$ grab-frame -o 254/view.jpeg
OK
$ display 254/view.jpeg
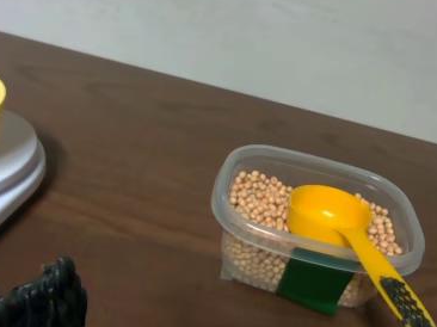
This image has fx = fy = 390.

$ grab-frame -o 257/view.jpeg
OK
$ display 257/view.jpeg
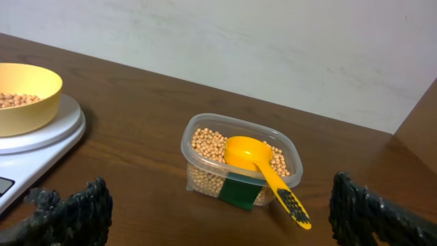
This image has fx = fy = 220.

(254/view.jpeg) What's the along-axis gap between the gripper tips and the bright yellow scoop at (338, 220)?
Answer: Around 173 mm
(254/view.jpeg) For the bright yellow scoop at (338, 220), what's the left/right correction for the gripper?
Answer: 51 mm to the right
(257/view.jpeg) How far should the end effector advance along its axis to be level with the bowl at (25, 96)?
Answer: Around 218 mm
